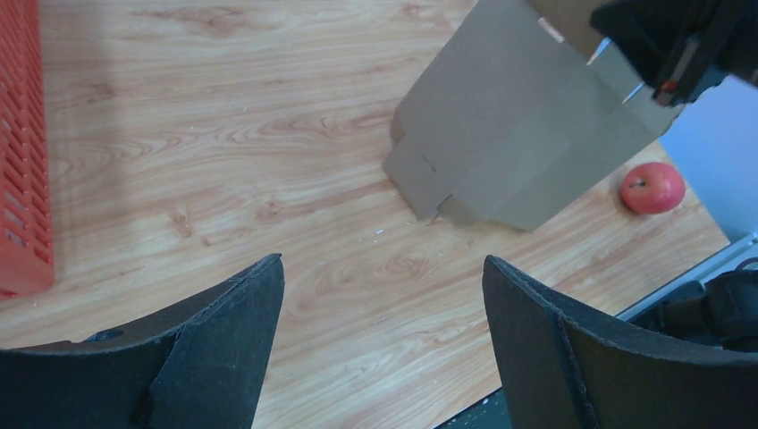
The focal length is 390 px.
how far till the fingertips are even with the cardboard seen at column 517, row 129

212 millimeters ahead.

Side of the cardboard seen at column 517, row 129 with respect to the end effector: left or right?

I'm going with right.

